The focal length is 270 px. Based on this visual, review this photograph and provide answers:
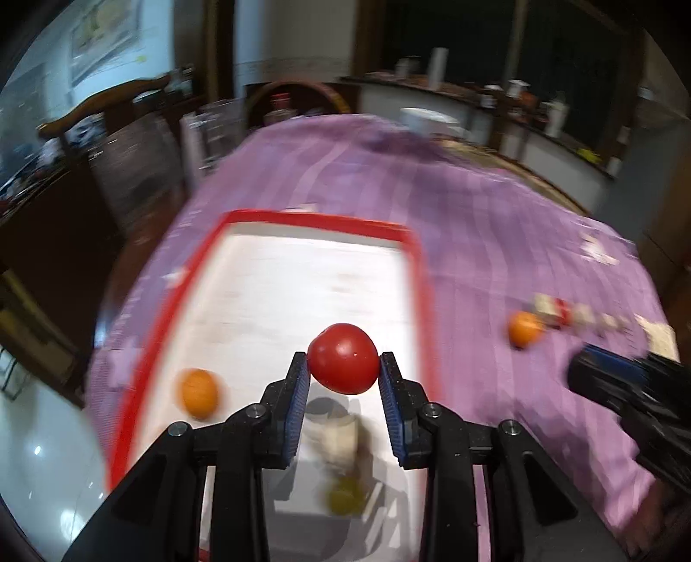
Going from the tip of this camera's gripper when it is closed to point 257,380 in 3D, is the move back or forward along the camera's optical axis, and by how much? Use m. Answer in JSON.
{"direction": "forward", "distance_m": 0.048}

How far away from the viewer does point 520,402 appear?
0.581 ft

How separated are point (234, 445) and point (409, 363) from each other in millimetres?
160

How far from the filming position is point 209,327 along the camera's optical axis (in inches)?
7.99

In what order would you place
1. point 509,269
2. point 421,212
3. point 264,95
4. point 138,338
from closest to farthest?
point 138,338, point 509,269, point 421,212, point 264,95

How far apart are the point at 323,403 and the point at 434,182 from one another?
0.394m

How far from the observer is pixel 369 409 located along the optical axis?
0.172 m

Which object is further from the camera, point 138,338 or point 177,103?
point 177,103

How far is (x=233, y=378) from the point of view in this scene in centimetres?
17.7

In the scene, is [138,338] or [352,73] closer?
[138,338]

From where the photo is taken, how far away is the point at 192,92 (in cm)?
93.6

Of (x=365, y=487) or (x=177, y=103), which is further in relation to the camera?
(x=177, y=103)

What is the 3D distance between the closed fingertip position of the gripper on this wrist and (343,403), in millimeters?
61

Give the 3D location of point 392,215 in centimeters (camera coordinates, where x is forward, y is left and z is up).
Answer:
(31.1, -5.8, 9.1)

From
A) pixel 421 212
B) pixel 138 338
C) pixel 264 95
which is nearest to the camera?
pixel 138 338

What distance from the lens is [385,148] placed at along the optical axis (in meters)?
0.431

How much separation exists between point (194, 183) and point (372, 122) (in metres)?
0.321

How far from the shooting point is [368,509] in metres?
0.124

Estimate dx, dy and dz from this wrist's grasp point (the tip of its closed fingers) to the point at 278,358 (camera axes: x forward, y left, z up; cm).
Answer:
(6.2, 5.0, -1.6)

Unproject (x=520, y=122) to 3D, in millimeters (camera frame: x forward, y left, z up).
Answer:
(1055, -1024, 974)

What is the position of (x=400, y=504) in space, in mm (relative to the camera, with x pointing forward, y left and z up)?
(127, -36, -137)

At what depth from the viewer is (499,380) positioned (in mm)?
190

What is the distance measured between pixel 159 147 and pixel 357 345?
70.8 cm

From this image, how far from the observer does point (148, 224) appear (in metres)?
0.345

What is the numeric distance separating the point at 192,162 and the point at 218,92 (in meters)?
1.429

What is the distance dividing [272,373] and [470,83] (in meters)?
1.596

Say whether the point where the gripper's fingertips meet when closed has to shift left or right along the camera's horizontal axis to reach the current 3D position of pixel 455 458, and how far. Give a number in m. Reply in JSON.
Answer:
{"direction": "right", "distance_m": 0.030}
